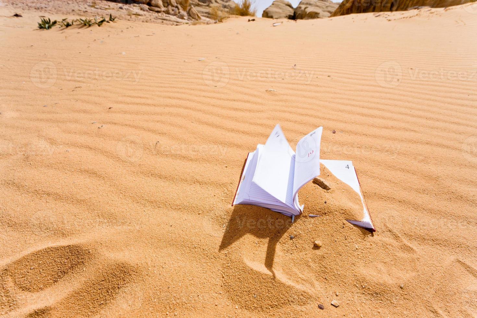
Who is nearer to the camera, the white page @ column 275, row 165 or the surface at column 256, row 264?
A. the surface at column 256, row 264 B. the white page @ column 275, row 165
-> A.
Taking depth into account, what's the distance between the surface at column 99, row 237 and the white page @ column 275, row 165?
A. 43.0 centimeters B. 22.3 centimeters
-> A.
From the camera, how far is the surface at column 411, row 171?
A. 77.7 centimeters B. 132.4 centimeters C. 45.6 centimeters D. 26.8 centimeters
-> A.
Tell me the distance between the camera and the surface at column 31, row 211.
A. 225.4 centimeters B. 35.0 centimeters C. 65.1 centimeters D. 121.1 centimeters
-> C.
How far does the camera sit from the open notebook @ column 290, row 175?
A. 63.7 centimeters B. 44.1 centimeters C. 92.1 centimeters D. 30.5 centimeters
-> A.
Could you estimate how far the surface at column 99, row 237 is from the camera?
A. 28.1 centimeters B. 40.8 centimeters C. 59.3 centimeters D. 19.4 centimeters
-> C.
